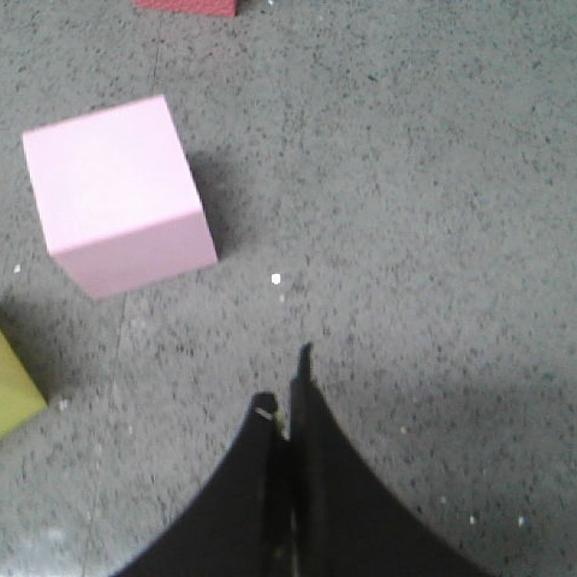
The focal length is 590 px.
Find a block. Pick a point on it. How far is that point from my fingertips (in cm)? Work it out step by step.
Where the fingertips would meet: at (292, 437), depth ≈ 11.7 cm
Block: at (125, 227), depth ≈ 23.5 cm
Ahead = object depth − fingertip depth = 23.5 − 11.7 = 11.8 cm
Right of the fingertips ≈ -6.3 cm
Down from the fingertips ≈ -5.0 cm
Straight-line distance = √(ahead² + right² + down²) = √(11.8² + (-6.3)² + (-5.0)²) = 14.3 cm
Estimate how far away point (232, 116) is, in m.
0.328
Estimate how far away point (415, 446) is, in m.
0.261
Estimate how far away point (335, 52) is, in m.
0.345
